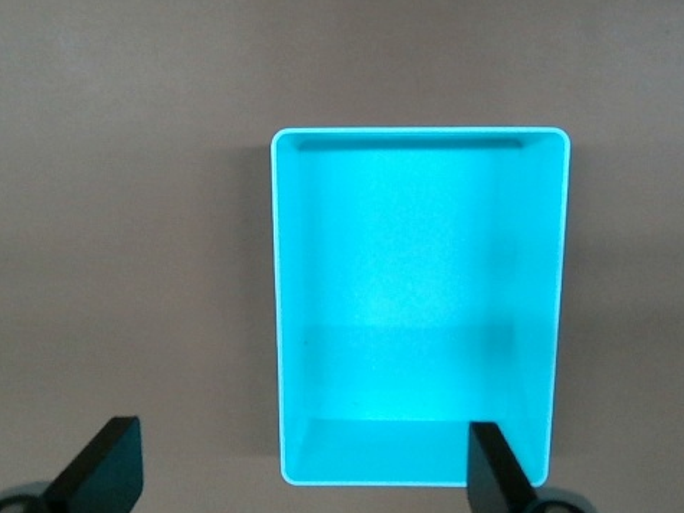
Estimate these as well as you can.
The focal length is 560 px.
Operator: Distance from camera to the point at (208, 152): does it exceed 8.8 inches? True or false?
Robot: true
Operator: Could you estimate how far the point at (94, 332) is from the camera? (in inches) Digits only.
Robot: 23.6
Operator: Tell me the depth offset from the point at (285, 54) to the point at (84, 386). (in inches) Digits only.
Robot: 3.3
Operator: Find the depth of the turquoise bin at pixel (418, 303). (in inches) Digits only.
Robot: 22.5
Operator: distance camera the point at (59, 412)
(in inches) Digits only.
Robot: 24.5
